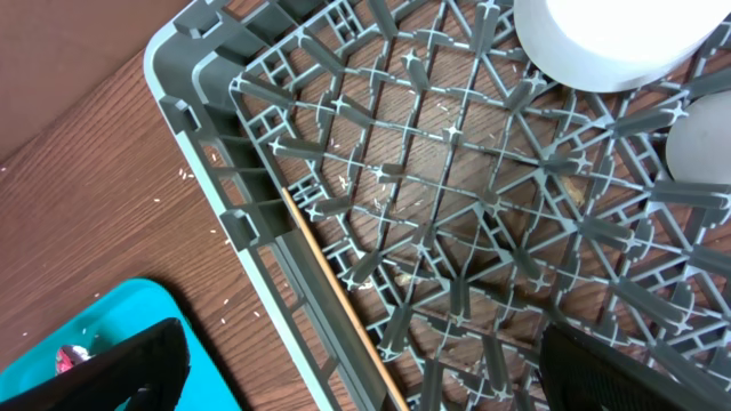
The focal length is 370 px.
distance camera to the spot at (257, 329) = 0.371 m
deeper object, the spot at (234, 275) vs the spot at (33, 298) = the spot at (33, 298)
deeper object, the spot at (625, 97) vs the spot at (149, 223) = the spot at (149, 223)
